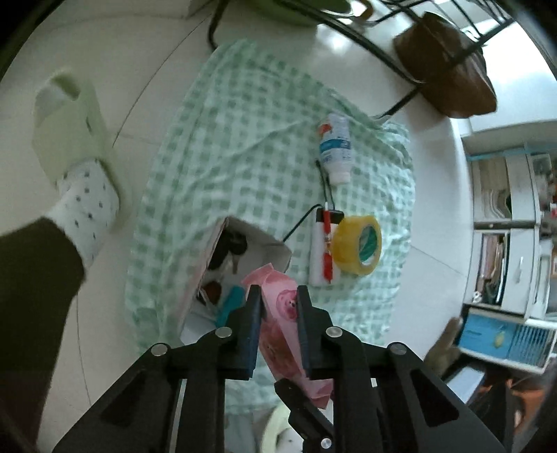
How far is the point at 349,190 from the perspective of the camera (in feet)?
1.405

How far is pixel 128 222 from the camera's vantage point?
274mm

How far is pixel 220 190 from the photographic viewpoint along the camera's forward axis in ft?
1.062

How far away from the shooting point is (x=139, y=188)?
27.9 cm

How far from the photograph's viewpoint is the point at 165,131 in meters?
0.289

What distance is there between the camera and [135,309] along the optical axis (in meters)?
0.266

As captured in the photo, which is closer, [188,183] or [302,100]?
[188,183]

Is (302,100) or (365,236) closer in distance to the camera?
(302,100)

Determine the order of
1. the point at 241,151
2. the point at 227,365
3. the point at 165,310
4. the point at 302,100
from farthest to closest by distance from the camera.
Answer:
the point at 302,100 > the point at 241,151 > the point at 165,310 > the point at 227,365

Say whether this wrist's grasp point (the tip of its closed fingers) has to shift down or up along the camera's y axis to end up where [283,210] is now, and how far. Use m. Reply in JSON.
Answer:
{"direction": "up", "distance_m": 0.078}

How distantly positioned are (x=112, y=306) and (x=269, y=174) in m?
0.353

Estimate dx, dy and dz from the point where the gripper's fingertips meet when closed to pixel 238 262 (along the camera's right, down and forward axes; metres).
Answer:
(-0.062, 0.006, 0.205)

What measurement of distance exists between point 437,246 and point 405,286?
24.7 cm

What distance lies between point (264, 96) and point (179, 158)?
0.195 metres

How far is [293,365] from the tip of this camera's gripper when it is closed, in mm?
46

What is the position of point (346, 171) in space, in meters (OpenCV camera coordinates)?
(0.128, -0.120, 0.373)

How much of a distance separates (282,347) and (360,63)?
73.1cm

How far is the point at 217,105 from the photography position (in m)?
0.312

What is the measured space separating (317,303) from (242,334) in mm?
344

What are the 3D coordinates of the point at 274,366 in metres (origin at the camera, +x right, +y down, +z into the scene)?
(-0.002, 0.079, 0.114)

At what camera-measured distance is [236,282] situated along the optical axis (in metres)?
0.335

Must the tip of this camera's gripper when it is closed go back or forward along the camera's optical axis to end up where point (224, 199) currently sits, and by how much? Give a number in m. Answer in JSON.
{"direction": "forward", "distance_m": 0.196}

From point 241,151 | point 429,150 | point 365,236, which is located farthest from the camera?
point 429,150

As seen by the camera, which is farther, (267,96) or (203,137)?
(267,96)

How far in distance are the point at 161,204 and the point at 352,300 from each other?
41.7 cm

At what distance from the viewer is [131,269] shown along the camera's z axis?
275mm

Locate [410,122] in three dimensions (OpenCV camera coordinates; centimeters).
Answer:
(44.5, -38.0, 54.4)
